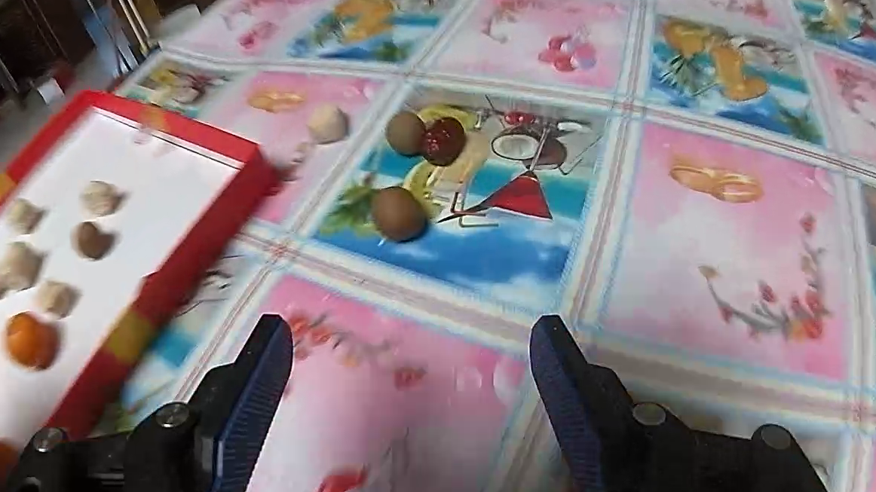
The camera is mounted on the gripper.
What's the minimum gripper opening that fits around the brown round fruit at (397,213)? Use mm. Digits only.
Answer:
22
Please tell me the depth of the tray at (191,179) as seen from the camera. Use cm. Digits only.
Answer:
27.3
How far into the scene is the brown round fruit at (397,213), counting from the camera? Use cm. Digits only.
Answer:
20.7
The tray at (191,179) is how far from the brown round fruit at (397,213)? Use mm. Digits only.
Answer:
150
